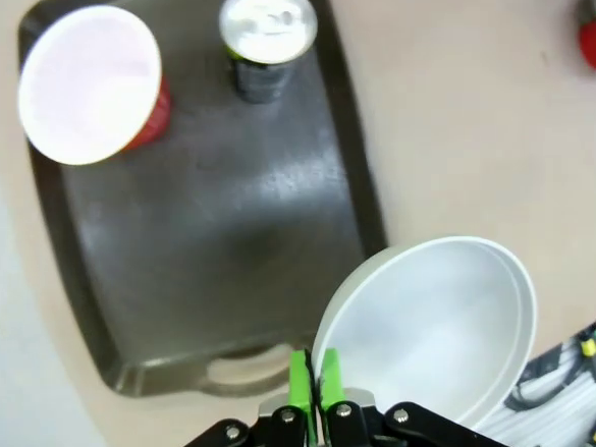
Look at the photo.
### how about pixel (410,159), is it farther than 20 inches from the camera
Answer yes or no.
no

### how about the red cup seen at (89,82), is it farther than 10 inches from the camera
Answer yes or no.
no

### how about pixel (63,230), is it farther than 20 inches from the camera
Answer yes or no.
no

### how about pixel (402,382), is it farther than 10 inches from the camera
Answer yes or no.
no

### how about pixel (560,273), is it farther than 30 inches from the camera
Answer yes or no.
no

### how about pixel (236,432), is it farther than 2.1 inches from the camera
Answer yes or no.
yes

